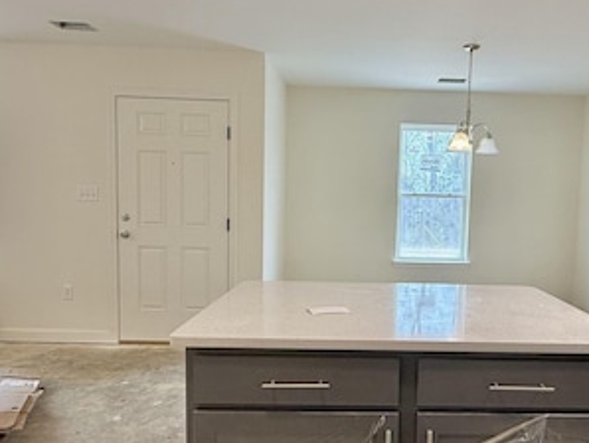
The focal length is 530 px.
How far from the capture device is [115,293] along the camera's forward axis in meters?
4.46

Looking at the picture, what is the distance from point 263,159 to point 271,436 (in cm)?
306

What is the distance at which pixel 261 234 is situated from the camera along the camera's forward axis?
4300mm

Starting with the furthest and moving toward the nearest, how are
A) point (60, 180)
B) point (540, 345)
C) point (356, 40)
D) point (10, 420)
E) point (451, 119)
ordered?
point (451, 119) > point (60, 180) > point (356, 40) > point (10, 420) > point (540, 345)

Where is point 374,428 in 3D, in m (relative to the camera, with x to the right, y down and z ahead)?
(0.22, 0.56, 1.38)

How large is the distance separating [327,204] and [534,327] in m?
4.15

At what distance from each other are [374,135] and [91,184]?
2.67 meters

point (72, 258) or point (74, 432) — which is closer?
point (74, 432)

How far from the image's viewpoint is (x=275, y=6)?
3216mm

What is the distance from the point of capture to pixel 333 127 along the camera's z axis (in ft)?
18.1

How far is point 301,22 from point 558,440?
2.91 m

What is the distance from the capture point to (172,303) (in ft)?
14.5

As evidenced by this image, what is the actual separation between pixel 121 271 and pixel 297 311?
308cm

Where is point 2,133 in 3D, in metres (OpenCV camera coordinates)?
(-2.17, -0.66, 4.49)

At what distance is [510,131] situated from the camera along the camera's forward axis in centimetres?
530

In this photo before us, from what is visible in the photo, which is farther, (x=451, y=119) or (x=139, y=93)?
(x=451, y=119)

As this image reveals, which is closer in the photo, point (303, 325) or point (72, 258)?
point (303, 325)

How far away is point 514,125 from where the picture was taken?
5292mm

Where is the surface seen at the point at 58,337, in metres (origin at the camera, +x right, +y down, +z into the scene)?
(-1.82, 0.93, 4.52)

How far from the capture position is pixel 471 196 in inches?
212

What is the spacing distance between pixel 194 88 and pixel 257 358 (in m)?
3.28

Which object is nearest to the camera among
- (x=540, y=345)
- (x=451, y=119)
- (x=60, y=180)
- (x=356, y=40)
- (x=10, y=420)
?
(x=540, y=345)

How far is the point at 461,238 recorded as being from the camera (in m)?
5.44
